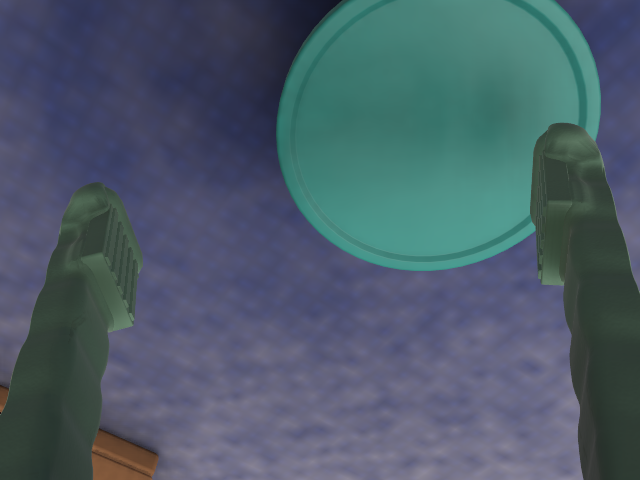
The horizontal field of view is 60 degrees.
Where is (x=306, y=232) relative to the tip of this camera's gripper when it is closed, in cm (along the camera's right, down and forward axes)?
(-0.9, 0.9, 11.5)

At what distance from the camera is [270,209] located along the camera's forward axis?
11.20 inches

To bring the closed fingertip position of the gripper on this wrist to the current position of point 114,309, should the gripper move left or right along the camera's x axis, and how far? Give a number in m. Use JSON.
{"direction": "left", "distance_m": 0.058}

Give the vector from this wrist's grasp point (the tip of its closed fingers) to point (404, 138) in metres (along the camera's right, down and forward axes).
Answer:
(0.029, -0.024, 0.024)

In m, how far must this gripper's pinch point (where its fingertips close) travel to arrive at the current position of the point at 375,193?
0.041

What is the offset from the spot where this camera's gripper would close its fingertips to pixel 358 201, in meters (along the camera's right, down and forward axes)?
(0.013, -0.002, 0.038)

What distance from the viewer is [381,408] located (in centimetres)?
36.3

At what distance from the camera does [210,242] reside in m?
0.296

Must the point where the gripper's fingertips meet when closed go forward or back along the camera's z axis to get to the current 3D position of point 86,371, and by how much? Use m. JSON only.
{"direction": "back", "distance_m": 0.055}

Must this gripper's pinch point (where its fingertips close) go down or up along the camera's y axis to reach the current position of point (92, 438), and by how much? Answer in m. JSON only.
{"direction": "down", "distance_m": 0.055}

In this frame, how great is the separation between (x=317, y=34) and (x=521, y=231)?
0.109 meters

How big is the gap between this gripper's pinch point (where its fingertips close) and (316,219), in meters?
0.041

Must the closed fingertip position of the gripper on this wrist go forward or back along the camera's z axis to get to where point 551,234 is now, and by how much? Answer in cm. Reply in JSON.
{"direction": "back", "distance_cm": 4.0}

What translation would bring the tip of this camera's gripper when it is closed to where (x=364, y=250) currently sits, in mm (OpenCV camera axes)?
(16, 17, 48)

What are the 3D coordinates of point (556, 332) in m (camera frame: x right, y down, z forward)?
(0.138, 0.054, 0.325)

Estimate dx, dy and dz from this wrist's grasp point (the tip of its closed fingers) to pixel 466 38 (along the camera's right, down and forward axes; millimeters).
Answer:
(46, -53, 5)

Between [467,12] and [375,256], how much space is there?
9.6 centimetres

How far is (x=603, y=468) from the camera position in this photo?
0.077 meters

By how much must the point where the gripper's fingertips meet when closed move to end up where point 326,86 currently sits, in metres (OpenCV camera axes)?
(0.001, -0.040, 0.014)

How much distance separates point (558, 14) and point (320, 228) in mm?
109
